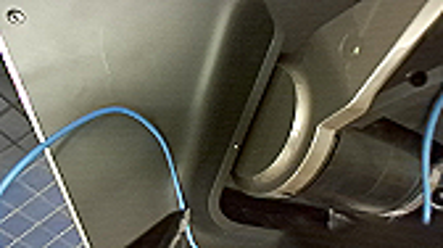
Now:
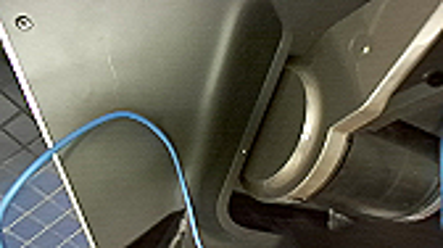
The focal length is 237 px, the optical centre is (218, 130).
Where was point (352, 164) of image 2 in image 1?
[338, 161]
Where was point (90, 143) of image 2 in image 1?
[83, 138]
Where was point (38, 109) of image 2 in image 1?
[30, 104]
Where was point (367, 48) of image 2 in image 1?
[357, 49]
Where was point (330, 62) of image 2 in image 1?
[320, 60]
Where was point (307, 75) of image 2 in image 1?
[296, 72]
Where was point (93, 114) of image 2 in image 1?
[86, 109]
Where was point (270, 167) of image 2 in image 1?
[260, 162]
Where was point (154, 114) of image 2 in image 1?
[146, 109]
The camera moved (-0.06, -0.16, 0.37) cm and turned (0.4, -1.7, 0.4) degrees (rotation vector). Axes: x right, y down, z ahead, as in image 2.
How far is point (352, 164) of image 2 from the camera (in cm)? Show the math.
Match in image 1: (338, 161)
Lens distortion: small
Corrected for the turn = (338, 161) rotated by (-0.4, 1.7, -0.4) degrees = (347, 162)
Parallax in x = 347 - 352 = -5 px, too small to triangulate
Depth by eye ≈ 16.2 cm
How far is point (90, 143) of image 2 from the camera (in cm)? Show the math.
Match in image 1: (83, 138)
Lens distortion: small
Corrected for the turn = (83, 138) rotated by (-0.4, 1.7, -0.4) degrees = (92, 140)
Parallax in y = 140 - 143 = -3 px, too small to triangulate
Depth by eye ≈ 18.5 cm
